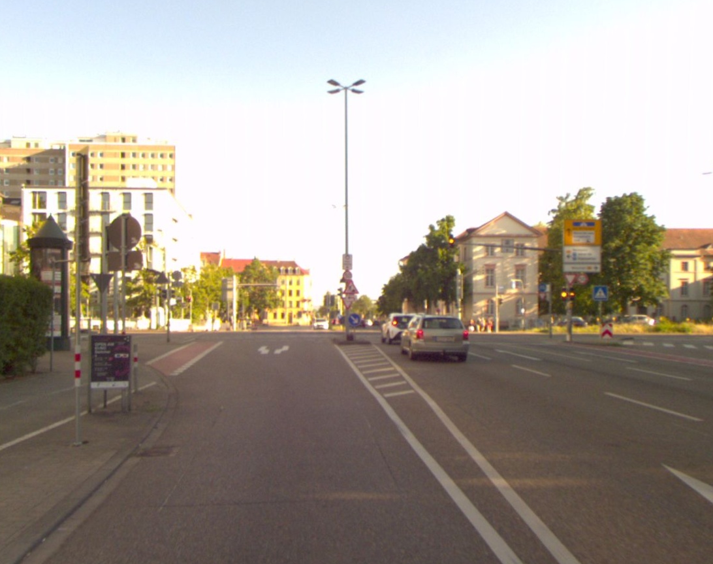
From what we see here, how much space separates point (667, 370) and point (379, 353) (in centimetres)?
887

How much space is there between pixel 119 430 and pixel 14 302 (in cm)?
614

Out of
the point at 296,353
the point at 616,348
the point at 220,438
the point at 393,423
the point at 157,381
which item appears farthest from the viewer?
the point at 616,348

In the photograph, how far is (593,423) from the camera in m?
8.54

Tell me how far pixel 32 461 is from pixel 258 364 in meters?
12.1

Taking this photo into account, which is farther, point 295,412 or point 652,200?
point 652,200

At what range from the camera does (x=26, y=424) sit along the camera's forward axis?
8587 millimetres

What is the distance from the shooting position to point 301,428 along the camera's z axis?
8.25m

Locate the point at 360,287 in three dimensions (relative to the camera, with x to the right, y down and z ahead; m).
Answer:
(-0.02, 0.32, 28.50)

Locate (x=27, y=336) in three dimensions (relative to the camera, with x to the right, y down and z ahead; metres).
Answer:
(-8.18, 1.36, 13.96)

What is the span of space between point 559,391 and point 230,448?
7128 mm

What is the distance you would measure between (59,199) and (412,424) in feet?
260

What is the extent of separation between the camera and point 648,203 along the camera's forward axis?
7571 centimetres

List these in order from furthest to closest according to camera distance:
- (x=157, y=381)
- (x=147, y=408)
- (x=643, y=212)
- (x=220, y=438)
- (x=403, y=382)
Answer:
(x=643, y=212) > (x=157, y=381) > (x=403, y=382) > (x=147, y=408) > (x=220, y=438)

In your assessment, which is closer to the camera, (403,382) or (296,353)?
(403,382)

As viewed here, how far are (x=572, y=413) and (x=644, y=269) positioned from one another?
68.7 m

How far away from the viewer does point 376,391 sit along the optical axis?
11642mm

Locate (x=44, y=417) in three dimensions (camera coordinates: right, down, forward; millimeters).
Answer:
(-5189, 2243, 9279)

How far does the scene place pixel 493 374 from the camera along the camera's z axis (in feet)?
48.3

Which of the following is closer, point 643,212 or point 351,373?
point 351,373

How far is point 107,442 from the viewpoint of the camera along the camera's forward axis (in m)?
7.67

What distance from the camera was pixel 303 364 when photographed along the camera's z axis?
1817 centimetres

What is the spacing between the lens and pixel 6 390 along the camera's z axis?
39.7ft
